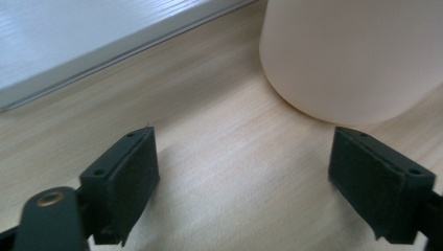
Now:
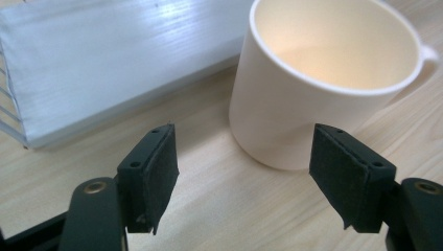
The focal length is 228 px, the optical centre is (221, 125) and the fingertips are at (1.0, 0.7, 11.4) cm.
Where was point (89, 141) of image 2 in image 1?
[68, 102]
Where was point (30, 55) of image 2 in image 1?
out of view
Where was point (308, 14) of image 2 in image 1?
out of view
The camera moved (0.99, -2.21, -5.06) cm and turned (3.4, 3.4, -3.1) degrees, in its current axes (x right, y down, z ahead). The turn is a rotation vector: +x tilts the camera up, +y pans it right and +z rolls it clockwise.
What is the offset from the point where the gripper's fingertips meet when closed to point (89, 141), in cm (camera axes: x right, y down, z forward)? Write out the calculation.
In image 1: (68, 102)
Lens distortion: small
Corrected for the turn = (68, 102) rotated by (-3.4, -3.4, 3.1) degrees = (50, 106)
Parallax in x = 50 - 89 = -39 px
Pixels from centre = 50 - 221 = -171 px
Depth = (focal length × move right - pixels from centre × move ahead) / parallax = (228 × 0.99 - (-171) × (-5.06)) / (-39) = (225.72 - 865.26) / (-39) = -639.54 / (-39) = 16.4 cm
Right of the camera = (x - centre x) × depth / focal length = (89 - 221) × 16.4 / 228 = -9.5 cm
Down from the camera = (y - centre y) × depth / focal length = (141 - 125) × 16.4 / 228 = 1.2 cm
Offset = (right, down, depth) - fingertips = (-9.5, 1.2, 16.4) - (1.0, 0.7, 11.4) = (-10.5, 0.5, 5.0) cm
Between the fingers? no
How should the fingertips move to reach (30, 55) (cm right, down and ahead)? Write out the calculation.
In image 1: out of view, so can't triangulate
Estimated depth ≈ 18.0 cm
Right of the camera ≈ -15.3 cm
Down from the camera ≈ -5.6 cm
Offset = (right, down, depth) - fingertips = (-15.3, -5.6, 18.0) - (1.0, 0.7, 11.4) = (-16.3, -6.3, 6.6) cm
Between the fingers? no
